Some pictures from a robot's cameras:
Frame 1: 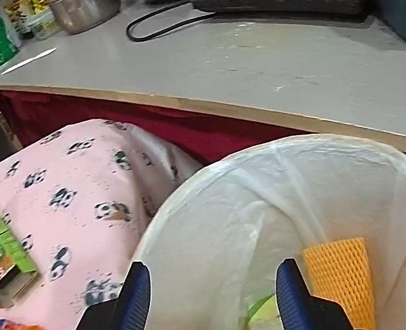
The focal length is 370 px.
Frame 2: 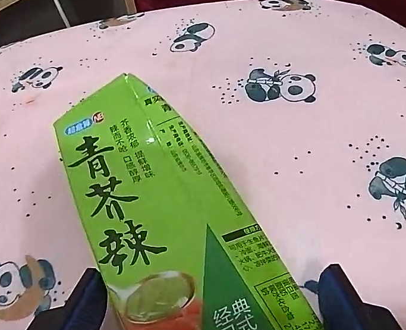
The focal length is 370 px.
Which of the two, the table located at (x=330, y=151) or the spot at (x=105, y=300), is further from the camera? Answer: the table located at (x=330, y=151)
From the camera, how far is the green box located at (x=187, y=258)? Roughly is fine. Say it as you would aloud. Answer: eleven centimetres
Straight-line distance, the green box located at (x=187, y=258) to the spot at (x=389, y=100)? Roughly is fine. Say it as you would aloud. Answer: twelve centimetres
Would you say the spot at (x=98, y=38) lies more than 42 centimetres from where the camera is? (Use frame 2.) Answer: no
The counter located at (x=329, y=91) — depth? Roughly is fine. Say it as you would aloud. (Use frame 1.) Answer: thirty-three centimetres
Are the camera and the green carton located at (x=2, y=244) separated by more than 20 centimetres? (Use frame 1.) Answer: yes
